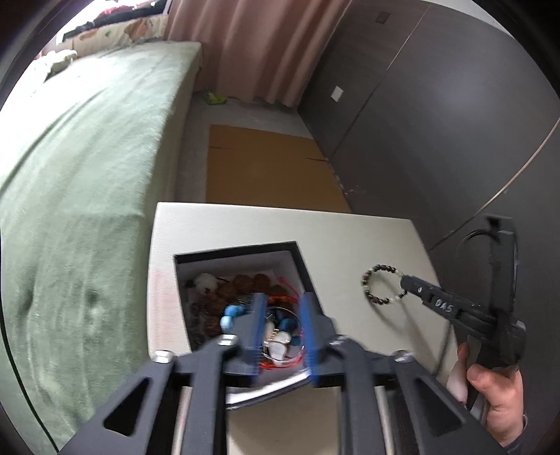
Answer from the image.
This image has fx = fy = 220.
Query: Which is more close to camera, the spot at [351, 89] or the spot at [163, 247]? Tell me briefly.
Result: The spot at [163, 247].
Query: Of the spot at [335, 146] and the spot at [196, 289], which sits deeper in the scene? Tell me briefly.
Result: The spot at [335, 146] is deeper.
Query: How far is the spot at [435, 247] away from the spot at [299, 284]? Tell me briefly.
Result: 668mm
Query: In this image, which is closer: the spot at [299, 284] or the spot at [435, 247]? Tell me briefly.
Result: The spot at [299, 284], by the look of it.
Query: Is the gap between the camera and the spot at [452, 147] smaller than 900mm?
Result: yes
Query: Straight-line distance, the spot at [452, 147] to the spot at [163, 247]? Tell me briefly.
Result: Close to 820mm.
